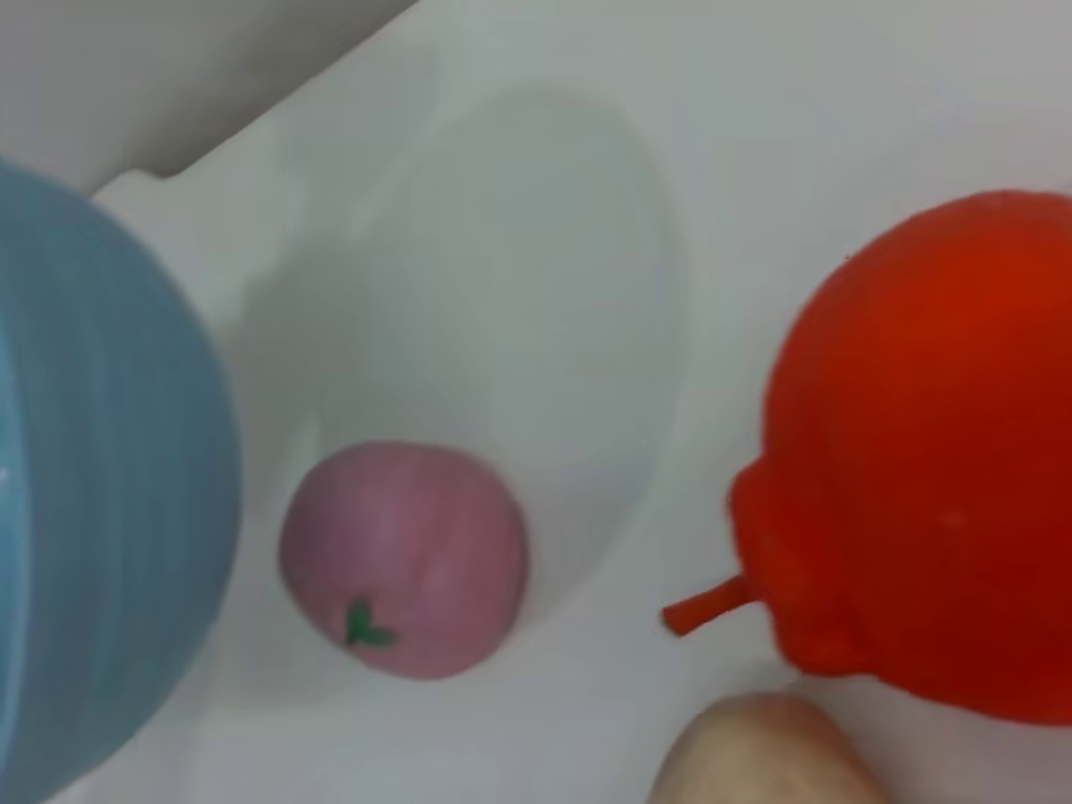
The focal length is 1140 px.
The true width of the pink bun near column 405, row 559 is seven centimetres.
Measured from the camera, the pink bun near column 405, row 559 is twenty-eight centimetres away.
